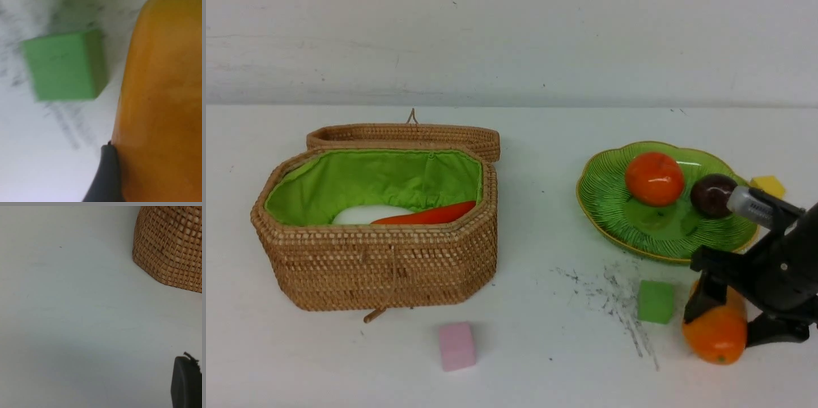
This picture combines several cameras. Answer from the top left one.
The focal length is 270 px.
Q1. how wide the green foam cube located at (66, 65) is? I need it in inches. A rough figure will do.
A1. 2 in or so.

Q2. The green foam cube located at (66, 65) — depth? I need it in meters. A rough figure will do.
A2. Its depth is about 0.13 m.

